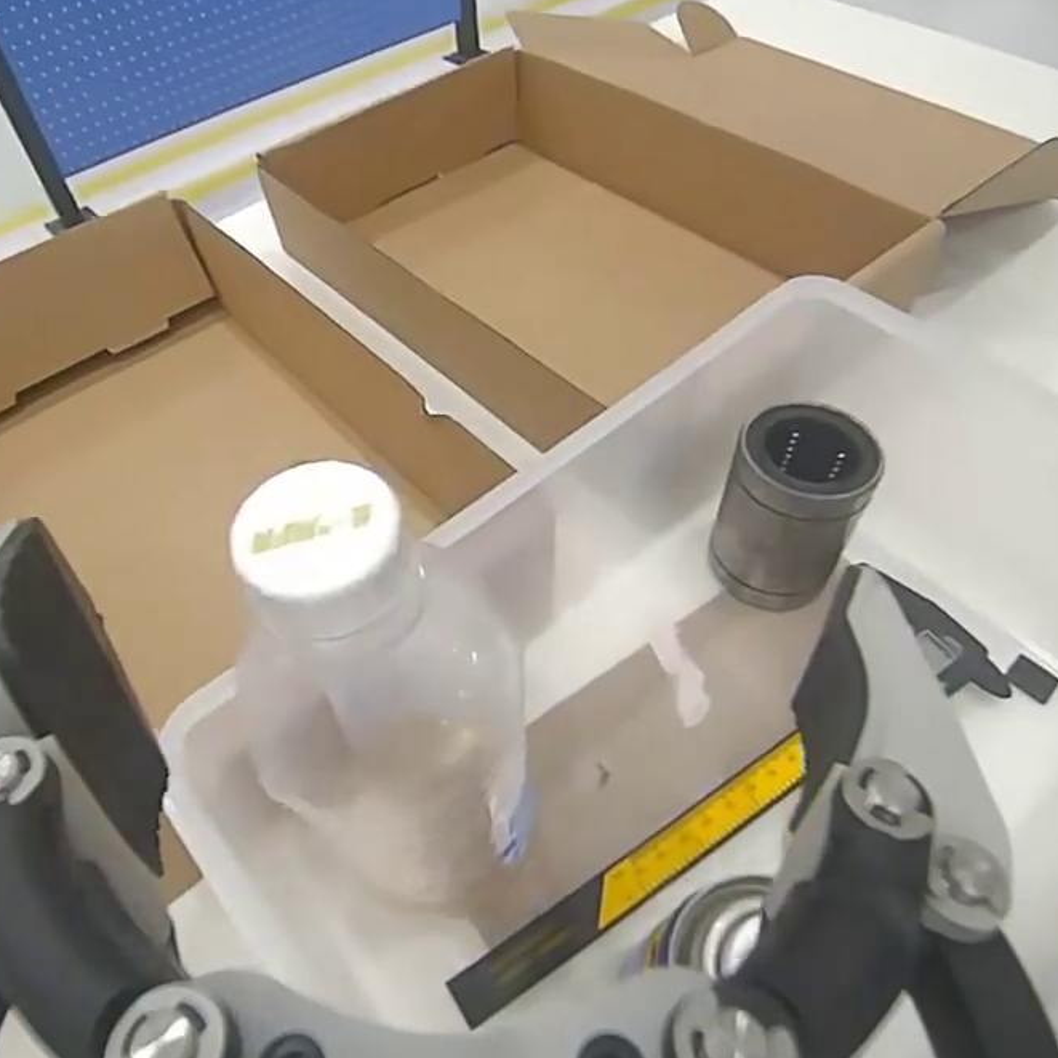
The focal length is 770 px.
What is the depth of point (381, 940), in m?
0.253
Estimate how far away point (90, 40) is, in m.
1.968
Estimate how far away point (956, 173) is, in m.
0.475
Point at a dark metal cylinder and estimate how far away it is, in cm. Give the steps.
Location: (761, 535)
Opposite edges: (741, 600), (833, 408)
Size in the image = √((833 − 741)² + (600 − 408)²) = 213 px
True size ≈ 8.3 cm
Distance from the camera = focal length × true size / size in the image = 770 × 8.3 / 213 = 30.0 cm
